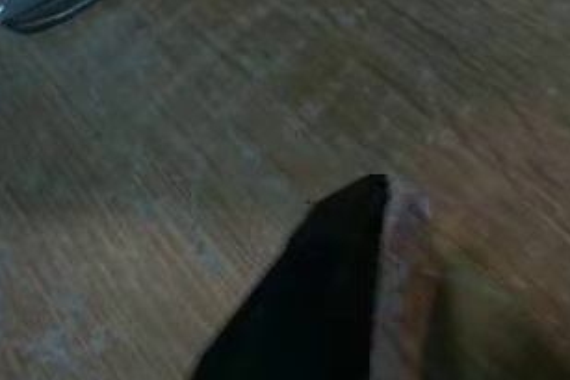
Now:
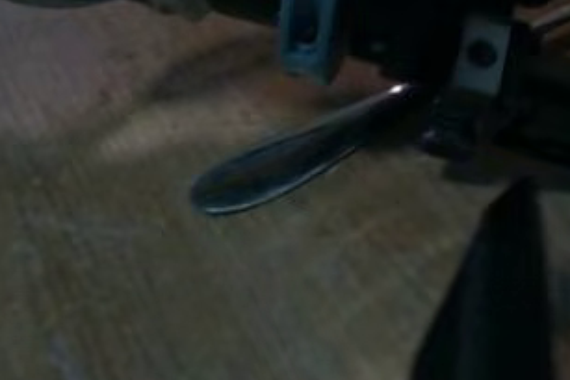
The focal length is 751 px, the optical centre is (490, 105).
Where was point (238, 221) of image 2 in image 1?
[51, 33]
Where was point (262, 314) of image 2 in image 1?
[75, 112]
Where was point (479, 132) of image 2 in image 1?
moved
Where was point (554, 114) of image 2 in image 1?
moved
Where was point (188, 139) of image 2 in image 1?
out of view
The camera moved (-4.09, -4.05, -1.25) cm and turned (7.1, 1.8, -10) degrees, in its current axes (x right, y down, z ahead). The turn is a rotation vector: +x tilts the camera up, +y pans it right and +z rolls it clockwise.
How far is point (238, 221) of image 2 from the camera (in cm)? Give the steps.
Match in image 1: (51, 33)
Lens distortion: small
Corrected for the turn = (51, 33) rotated by (-7.1, -1.8, 10) degrees = (35, 48)
Shift in x = 35 - 238 = -203 px
Pixels from centre = 35 - 490 = -455 px
Depth = (focal length * move right - pixels from centre * move ahead) / shift = (751 * (-4.09) - (-455) * (-1.25)) / (-203) = (-3071.59 - 568.75) / (-203) = -3640.34 / (-203) = 17.9 cm
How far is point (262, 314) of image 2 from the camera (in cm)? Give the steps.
Match in image 1: (75, 112)
Lens distortion: small
Corrected for the turn = (75, 112) rotated by (-7.1, -1.8, 10) degrees = (40, 130)
Shift in x = 40 - 262 = -222 px
Pixels from centre = 40 - 490 = -450 px
Depth = (focal length * move right - pixels from centre * move ahead) / shift = (751 * (-4.09) - (-450) * (-1.25)) / (-222) = (-3071.59 - 562.5) / (-222) = -3634.09 / (-222) = 16.4 cm
